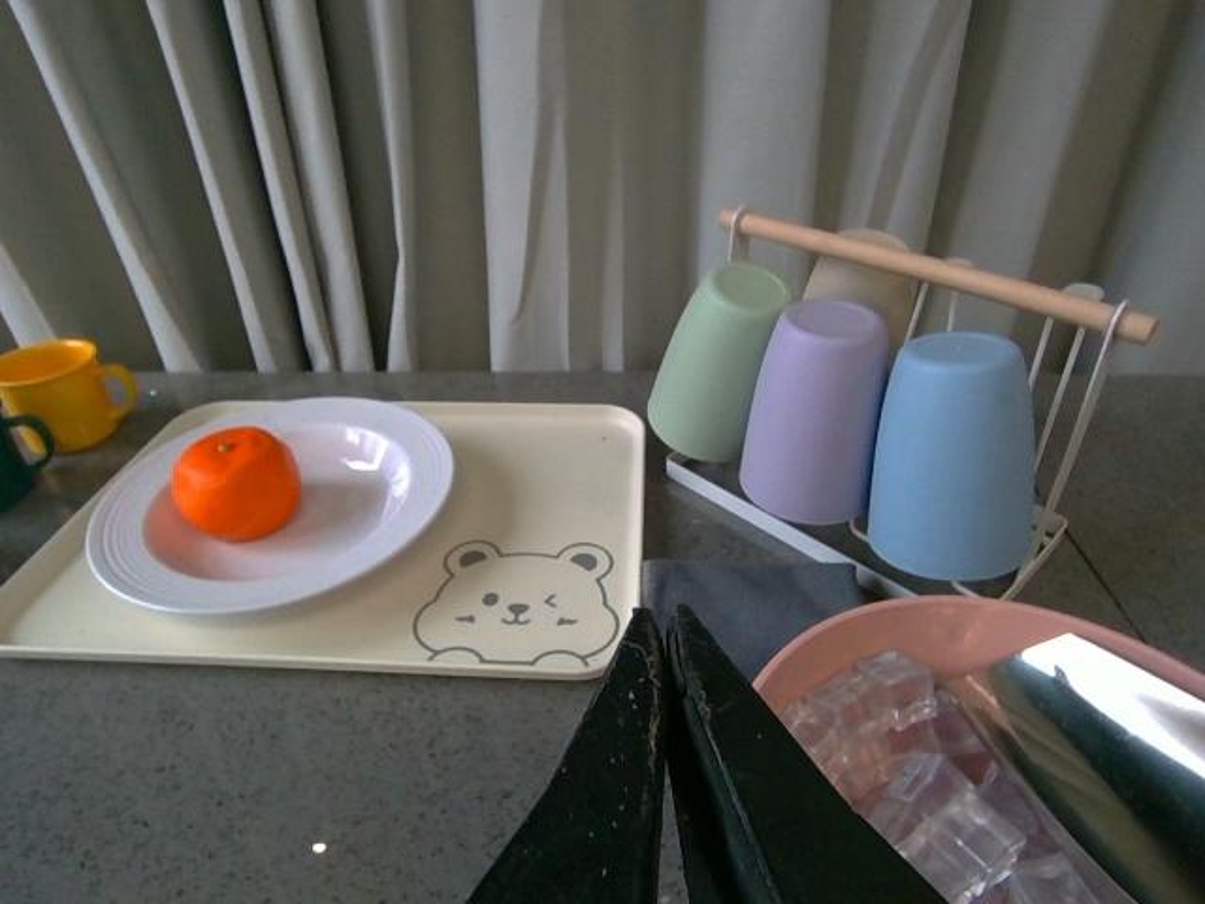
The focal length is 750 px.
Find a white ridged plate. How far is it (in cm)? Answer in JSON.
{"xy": [373, 462], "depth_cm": 53.9}
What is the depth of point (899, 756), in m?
0.28
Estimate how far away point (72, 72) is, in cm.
55.3
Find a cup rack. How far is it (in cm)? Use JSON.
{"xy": [1119, 324], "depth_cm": 33.6}
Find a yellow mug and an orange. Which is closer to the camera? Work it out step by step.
Yellow mug: at (51, 381), depth ≈ 55.8 cm
Orange: at (236, 481), depth ≈ 45.1 cm
Compare the depths: 45.1 < 55.8
Answer: orange
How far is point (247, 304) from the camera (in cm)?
65.7
